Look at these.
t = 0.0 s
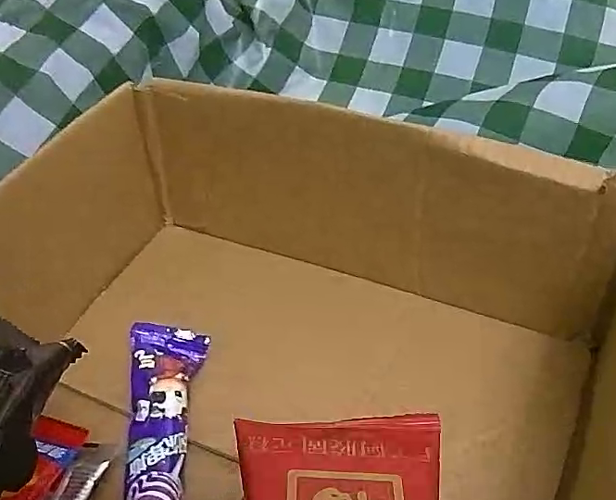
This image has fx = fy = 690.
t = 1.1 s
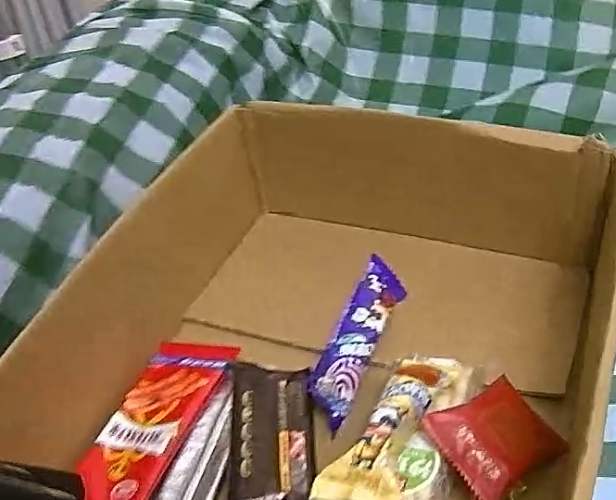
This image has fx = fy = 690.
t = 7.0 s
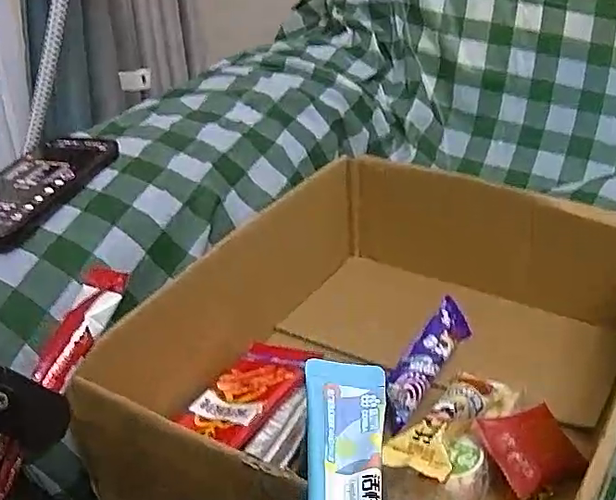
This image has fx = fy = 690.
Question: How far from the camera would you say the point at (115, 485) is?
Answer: Around 378 mm.

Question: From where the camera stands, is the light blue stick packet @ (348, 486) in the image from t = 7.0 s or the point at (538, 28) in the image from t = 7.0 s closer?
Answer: The light blue stick packet @ (348, 486) in the image from t = 7.0 s.

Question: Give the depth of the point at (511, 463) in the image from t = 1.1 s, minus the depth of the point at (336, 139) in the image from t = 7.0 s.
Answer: -399 mm.

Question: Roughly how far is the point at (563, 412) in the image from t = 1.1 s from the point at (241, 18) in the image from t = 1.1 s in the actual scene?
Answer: Around 489 mm.

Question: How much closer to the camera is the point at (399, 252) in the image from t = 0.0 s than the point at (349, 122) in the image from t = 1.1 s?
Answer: 127 mm.

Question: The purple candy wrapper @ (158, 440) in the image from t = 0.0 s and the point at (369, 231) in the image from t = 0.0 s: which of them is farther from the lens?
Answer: The point at (369, 231) in the image from t = 0.0 s.

